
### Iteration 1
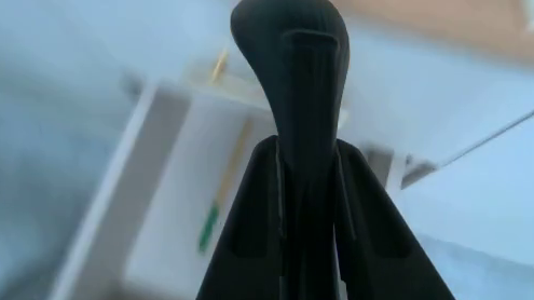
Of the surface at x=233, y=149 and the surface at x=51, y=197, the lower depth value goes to the surface at x=233, y=149.
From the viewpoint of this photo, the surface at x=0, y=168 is 95 cm away.
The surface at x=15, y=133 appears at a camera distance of 97 cm.

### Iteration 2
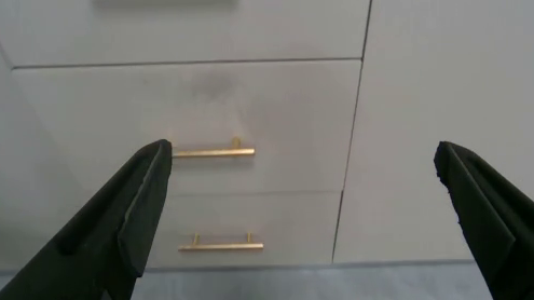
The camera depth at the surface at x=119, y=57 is 36 cm.
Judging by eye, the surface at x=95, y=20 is 34 cm from the camera.
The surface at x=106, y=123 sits 42 cm from the camera.
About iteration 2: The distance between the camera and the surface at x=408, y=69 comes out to 38 cm.

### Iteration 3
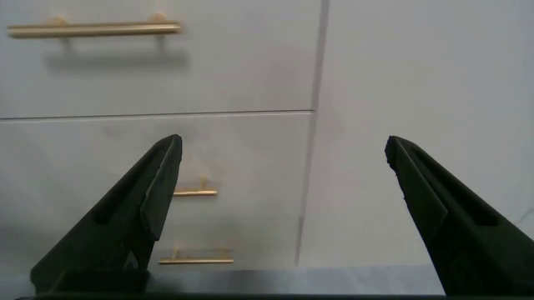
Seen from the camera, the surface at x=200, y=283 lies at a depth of 70 cm.
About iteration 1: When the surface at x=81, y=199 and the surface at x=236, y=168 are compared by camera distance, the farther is the surface at x=81, y=199.
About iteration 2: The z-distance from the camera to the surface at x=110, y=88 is 39 cm.

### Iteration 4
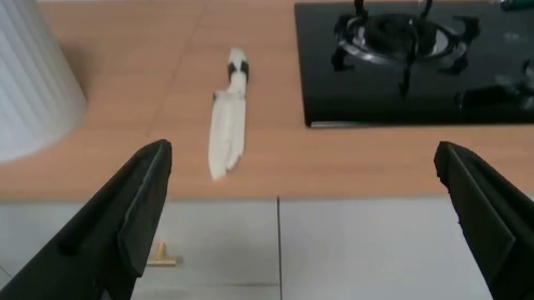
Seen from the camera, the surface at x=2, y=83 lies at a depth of 39 cm.

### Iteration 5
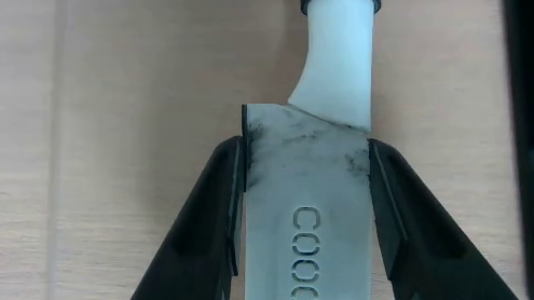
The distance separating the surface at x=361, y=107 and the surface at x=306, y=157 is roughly 3 cm.

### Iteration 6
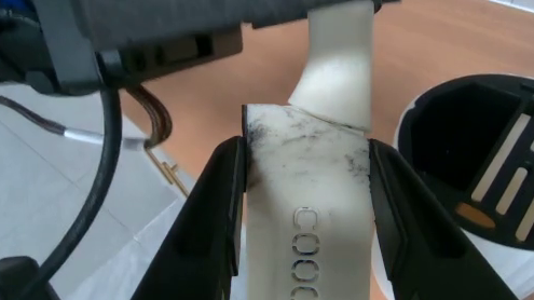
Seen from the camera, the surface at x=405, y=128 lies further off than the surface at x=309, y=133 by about 11 cm.
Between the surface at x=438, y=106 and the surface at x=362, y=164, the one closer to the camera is the surface at x=362, y=164.
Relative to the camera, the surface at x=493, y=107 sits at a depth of 25 cm.
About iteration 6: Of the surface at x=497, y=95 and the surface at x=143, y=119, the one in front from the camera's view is the surface at x=497, y=95.
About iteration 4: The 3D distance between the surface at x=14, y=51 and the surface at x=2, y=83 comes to 4 cm.
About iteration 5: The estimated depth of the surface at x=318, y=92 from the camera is 13 cm.
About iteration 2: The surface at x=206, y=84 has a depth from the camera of 39 cm.
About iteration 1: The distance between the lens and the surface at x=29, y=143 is 96 cm.
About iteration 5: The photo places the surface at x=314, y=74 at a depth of 13 cm.
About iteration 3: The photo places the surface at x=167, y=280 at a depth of 70 cm.
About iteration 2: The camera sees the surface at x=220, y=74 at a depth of 38 cm.
